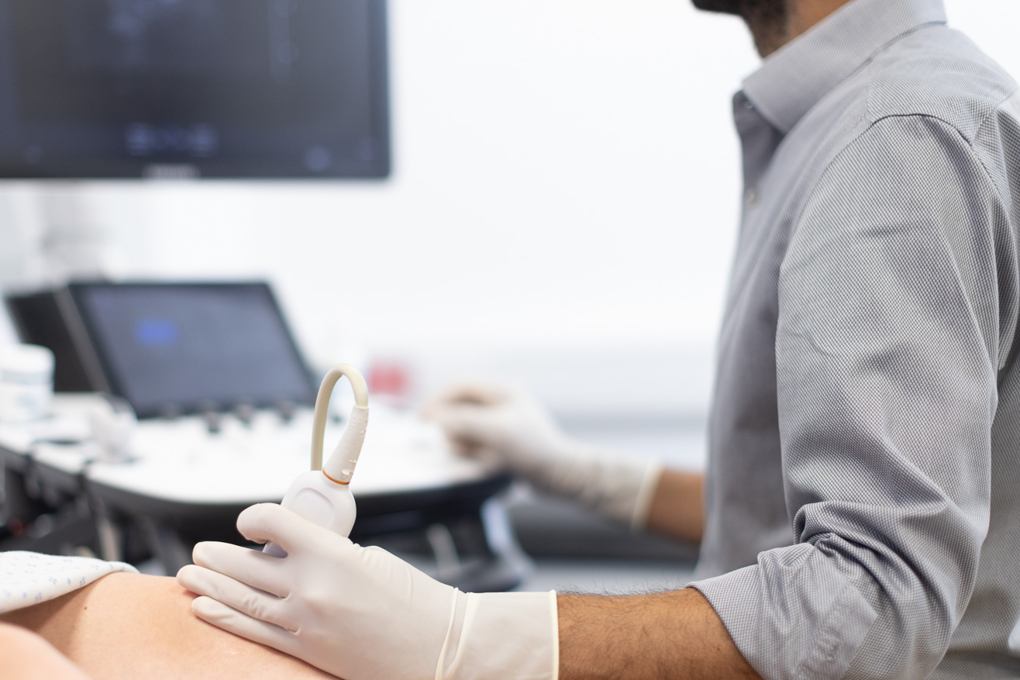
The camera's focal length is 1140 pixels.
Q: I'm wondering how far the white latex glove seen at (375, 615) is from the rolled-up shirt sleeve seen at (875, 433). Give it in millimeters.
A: About 310 mm
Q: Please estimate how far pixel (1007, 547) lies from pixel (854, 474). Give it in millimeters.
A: About 156 mm
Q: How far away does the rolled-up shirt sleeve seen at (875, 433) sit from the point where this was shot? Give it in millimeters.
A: About 659 mm
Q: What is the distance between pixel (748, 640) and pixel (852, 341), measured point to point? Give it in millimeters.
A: About 187 mm
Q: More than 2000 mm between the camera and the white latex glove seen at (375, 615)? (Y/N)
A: N
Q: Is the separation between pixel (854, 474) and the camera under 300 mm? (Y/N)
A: N
